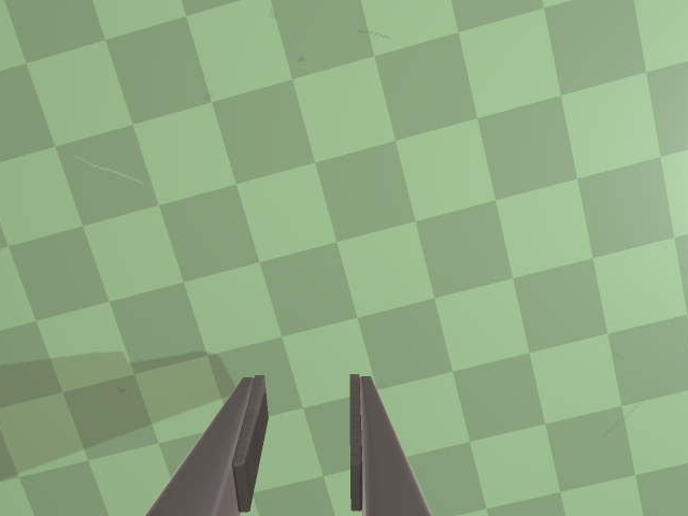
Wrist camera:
The planar move that aligns the end effector with the surface at [631, 208] is 6.4 centimetres right and 2.7 centimetres up.
Moving straight along its axis, the tool tip reaches the level of the surface at [631, 208] after 2.4 centimetres.
The sideways and vertical offset from the gripper's axis to the surface at [257, 33] is 1.0 centimetres left and 5.9 centimetres up.
